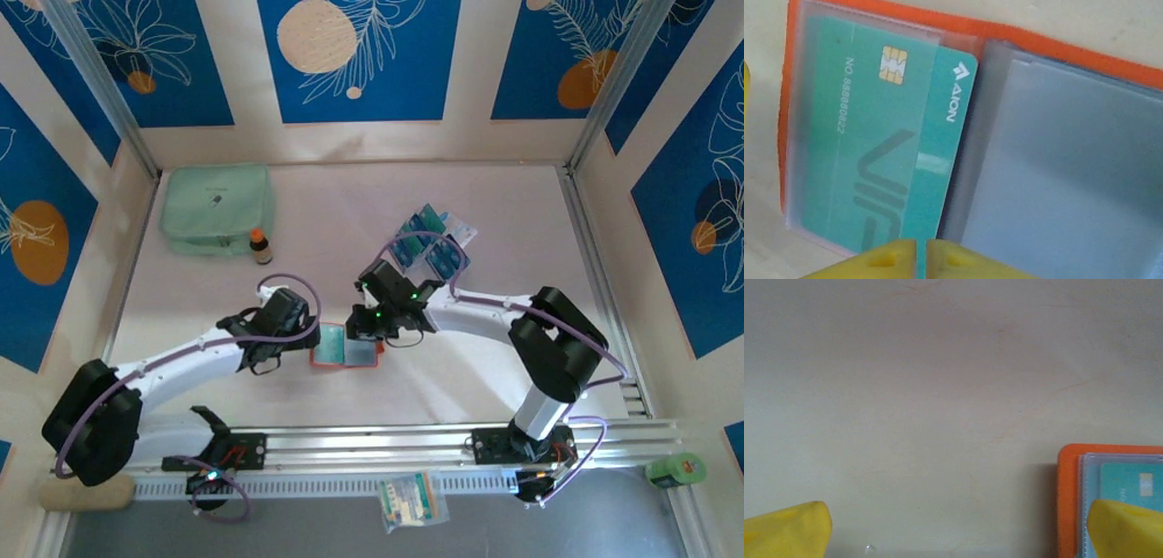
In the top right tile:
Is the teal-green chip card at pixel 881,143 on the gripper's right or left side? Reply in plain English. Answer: Confirmed: left.
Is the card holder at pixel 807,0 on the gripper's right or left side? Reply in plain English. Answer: Confirmed: left.
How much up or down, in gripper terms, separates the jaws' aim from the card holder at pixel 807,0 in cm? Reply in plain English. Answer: 3.6 cm up in the wrist view.
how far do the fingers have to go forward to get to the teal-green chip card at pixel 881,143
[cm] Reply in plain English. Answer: Close to 5.7 cm.
